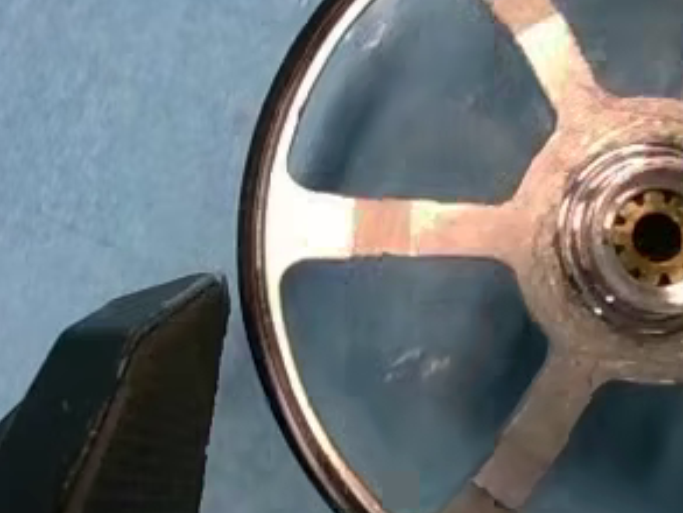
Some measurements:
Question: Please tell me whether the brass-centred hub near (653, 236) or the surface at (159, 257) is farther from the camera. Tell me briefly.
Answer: Looks like the surface at (159, 257).

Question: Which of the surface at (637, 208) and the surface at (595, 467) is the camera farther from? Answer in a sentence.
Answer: The surface at (595, 467) is farther.

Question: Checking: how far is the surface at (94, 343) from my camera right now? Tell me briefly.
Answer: 81 millimetres, roughly.

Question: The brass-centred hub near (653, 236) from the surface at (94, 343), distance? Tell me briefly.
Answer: About 55 millimetres apart.

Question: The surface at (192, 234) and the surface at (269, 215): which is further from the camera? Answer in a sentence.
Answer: My answer is the surface at (192, 234).

